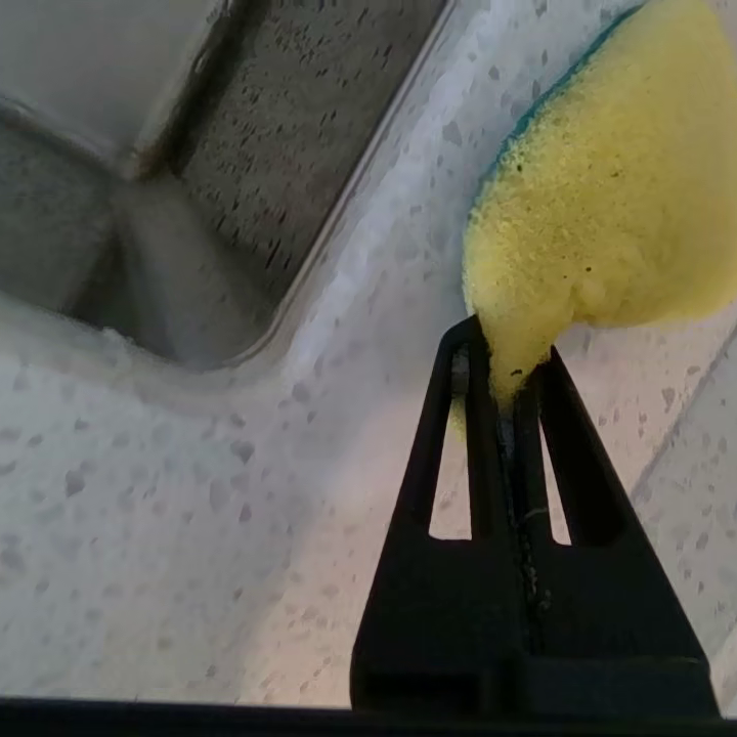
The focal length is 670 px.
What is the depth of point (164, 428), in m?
0.125
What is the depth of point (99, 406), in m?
0.118
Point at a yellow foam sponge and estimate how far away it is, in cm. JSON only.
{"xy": [610, 239], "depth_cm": 11.5}
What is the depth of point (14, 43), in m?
0.269
